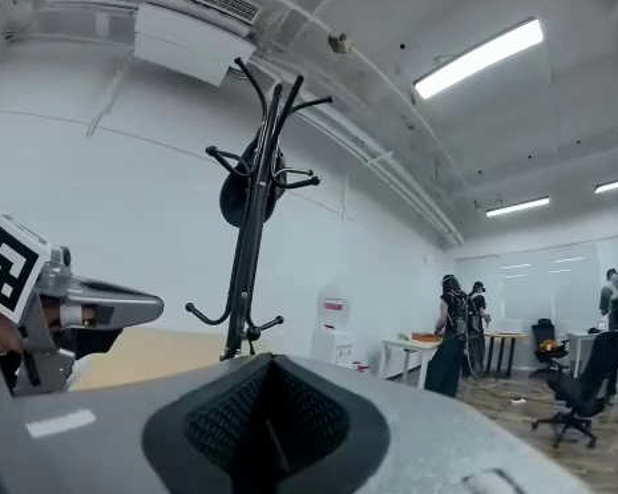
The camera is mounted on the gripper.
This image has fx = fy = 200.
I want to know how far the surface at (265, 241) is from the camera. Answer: approx. 1.679 m
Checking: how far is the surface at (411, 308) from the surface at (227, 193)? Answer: approx. 3.451 m
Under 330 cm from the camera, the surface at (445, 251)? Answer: no
